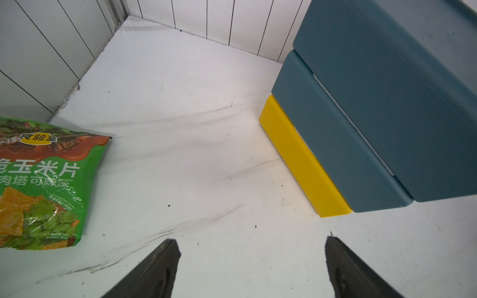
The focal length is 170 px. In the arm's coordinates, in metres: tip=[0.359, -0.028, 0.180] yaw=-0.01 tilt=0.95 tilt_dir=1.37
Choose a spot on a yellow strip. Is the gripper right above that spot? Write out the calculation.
Yellow strip: at (323, 195)
Going straight down, the gripper lands at: (215, 240)
Offset right in the picture ≈ 0.148 m
Offset up in the picture ≈ 0.055 m
Picture right, in the arm's axes = (cos(yaw), sin(yaw)) = (cos(-0.01), sin(-0.01)) = (1.000, -0.010)
Picture up, in the arm's axes = (-sin(yaw), cos(yaw)) = (0.010, 1.000)
Move = offset right × picture right + offset up × picture up = 0.148 × (1.000, -0.010) + 0.055 × (0.010, 1.000) = (0.149, 0.054) m
New position = tip + move = (0.359, -0.028) + (0.149, 0.054) = (0.508, 0.026) m
Length of the move = √(0.149² + 0.054²) = 0.158 m
Lined up (within 0.02 m)? 0.158 ≥ 0.02, so no
